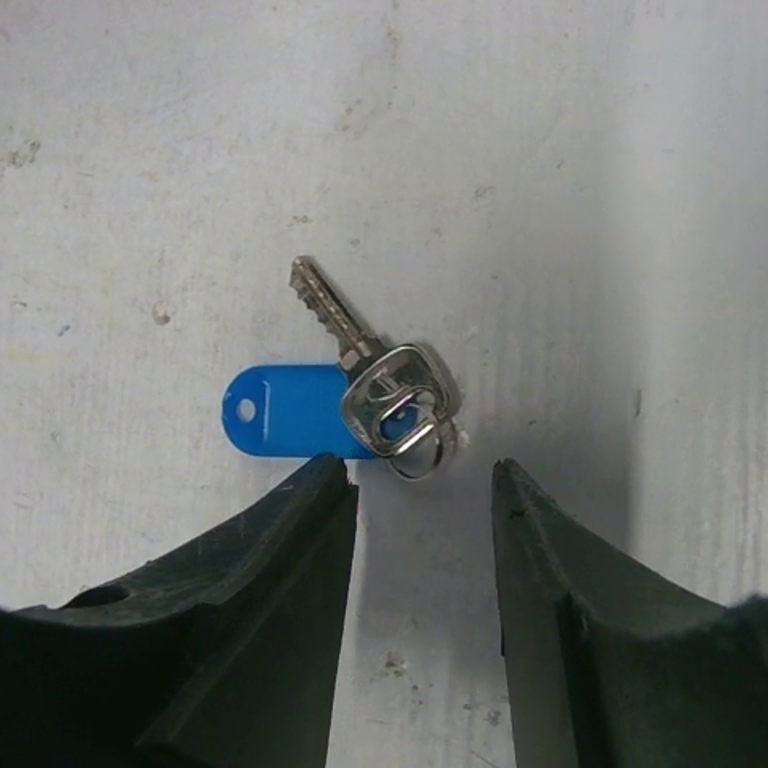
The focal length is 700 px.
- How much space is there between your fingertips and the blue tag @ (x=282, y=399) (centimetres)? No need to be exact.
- approx 4 cm
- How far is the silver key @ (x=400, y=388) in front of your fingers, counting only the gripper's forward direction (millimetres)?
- 19 mm.
